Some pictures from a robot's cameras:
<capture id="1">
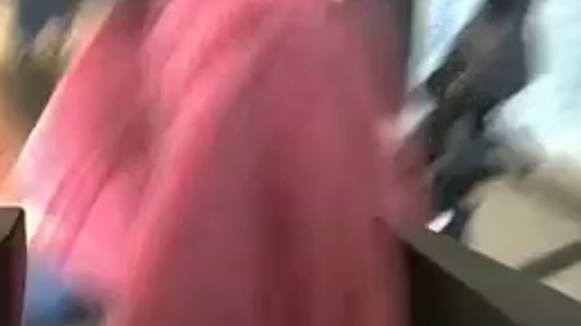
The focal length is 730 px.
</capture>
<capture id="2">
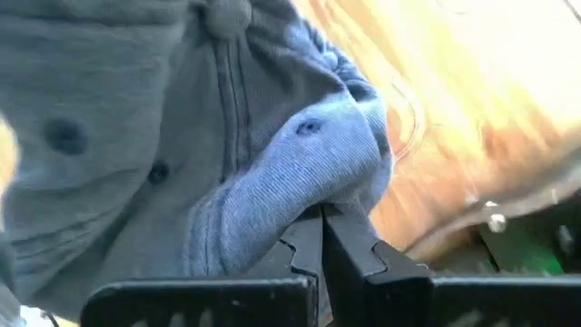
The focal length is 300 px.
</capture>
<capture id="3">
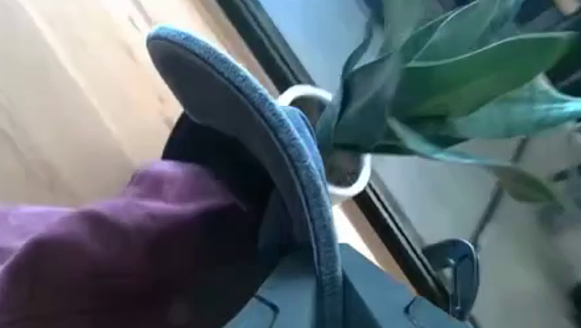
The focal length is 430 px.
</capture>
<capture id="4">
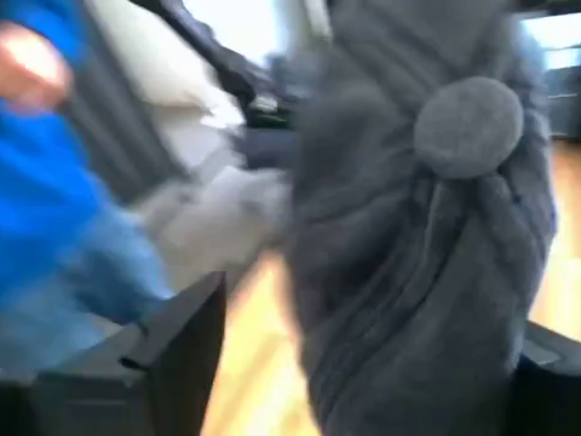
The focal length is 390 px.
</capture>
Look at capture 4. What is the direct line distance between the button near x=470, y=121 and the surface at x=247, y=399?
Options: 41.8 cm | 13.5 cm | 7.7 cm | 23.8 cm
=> 41.8 cm
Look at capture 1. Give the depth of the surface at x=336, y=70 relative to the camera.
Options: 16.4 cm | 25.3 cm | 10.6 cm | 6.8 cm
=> 10.6 cm
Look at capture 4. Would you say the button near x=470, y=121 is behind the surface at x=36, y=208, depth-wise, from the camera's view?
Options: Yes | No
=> No
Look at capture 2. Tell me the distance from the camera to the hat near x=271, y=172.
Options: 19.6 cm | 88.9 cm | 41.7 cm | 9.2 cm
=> 9.2 cm
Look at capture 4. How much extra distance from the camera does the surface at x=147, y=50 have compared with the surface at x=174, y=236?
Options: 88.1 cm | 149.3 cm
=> 88.1 cm
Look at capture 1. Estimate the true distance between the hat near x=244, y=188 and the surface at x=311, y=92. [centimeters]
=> 1.7 cm
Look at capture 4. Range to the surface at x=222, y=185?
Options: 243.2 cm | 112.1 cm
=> 243.2 cm
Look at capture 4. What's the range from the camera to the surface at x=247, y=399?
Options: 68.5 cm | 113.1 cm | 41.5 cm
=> 41.5 cm
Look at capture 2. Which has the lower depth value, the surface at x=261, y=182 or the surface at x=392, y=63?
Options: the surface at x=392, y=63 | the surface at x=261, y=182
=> the surface at x=261, y=182
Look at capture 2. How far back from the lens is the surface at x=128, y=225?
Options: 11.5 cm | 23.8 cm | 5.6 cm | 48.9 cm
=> 11.5 cm
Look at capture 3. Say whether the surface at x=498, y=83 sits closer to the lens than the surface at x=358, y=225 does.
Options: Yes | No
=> Yes
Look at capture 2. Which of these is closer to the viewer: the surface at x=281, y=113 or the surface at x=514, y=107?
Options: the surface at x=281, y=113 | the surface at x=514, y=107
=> the surface at x=281, y=113
